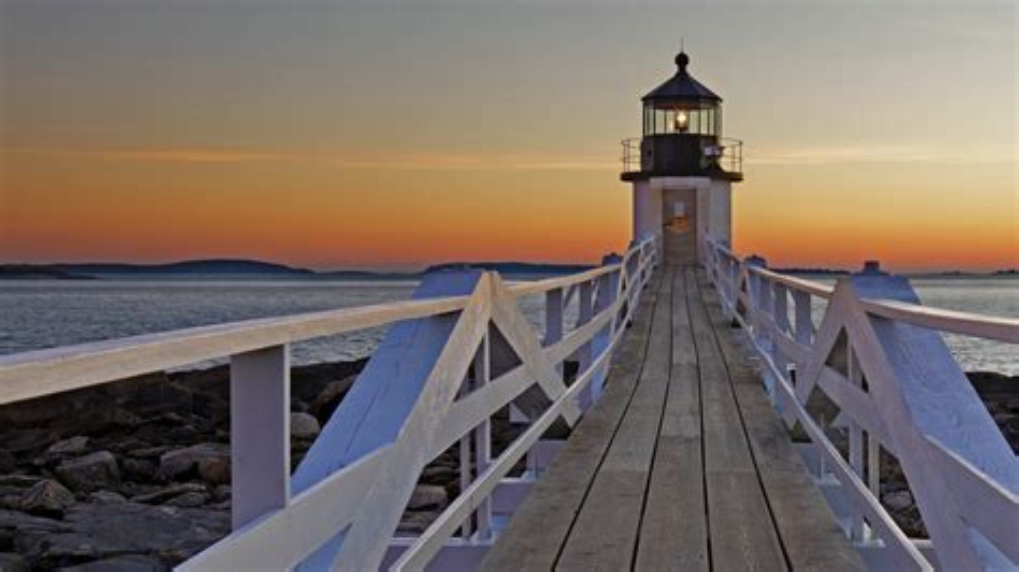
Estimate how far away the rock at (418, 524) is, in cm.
1049.6
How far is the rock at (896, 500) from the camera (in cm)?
1260.2
